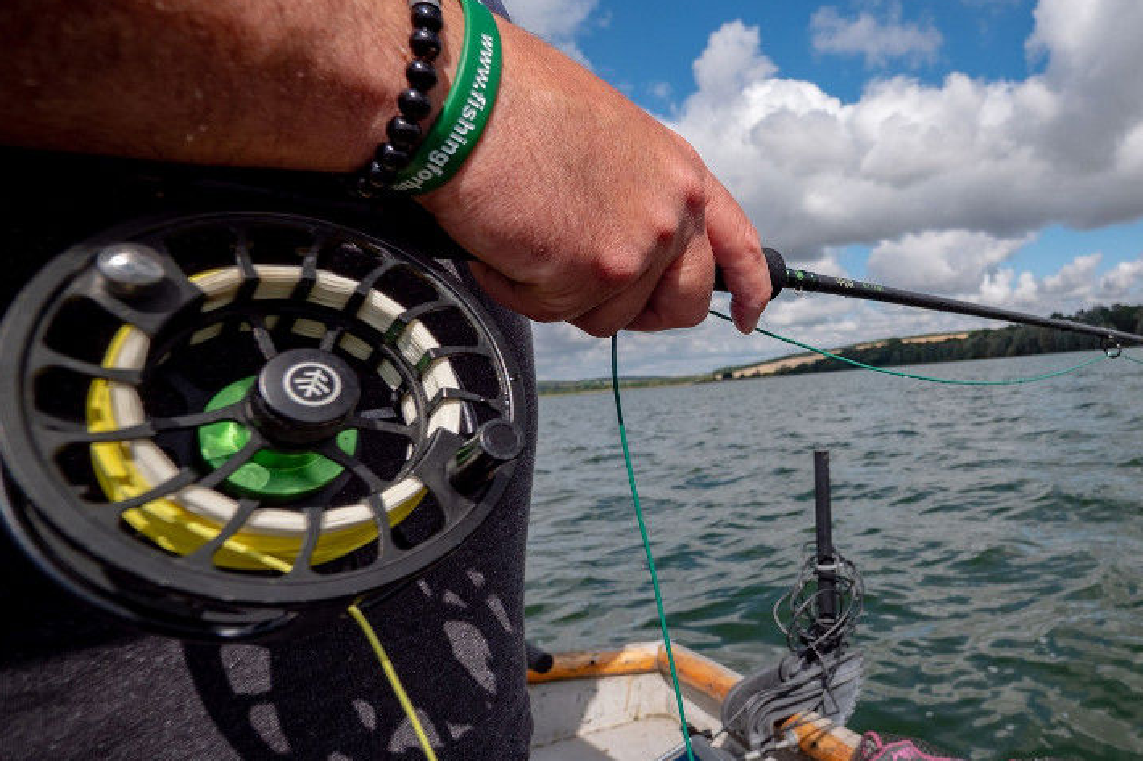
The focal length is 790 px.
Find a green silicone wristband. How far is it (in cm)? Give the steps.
Position in the image: (459, 102)
Opposite edges: (430, 190), (488, 8)
Span in the image = sqrt((488 - 430)^2 + (190 - 8)^2) = 191 px
Real span: about 5.5 cm
Depth = focal length * real span / span in the image = 790 * 5.5 / 191 = 22.7 cm
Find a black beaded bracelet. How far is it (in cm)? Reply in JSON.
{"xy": [414, 71], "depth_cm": 21.5}
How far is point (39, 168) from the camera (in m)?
0.209
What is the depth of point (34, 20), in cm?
15.4
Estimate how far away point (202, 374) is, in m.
0.231
